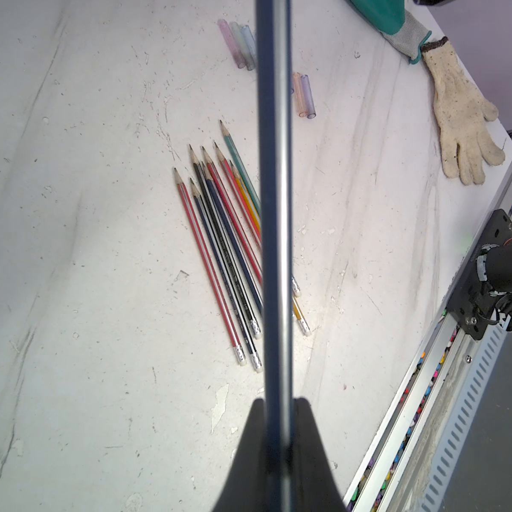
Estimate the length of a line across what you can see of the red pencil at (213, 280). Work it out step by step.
Actual span ~ 18.7 cm
Edges: (174, 167), (243, 365)
Span in pixels = sqrt((243 - 174)**2 + (365 - 167)**2) = 210 px
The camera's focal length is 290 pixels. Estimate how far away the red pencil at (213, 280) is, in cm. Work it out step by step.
Distance from the camera = focal length * actual span / span in pixels = 290 * 18.7 / 210 = 25.8 cm
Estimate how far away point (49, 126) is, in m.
0.238
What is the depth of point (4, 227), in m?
0.218
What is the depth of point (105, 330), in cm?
23.6
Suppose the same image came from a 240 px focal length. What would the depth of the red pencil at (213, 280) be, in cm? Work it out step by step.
Distance from the camera = focal length * actual span / span in pixels = 240 * 18.7 / 210 = 21.4 cm
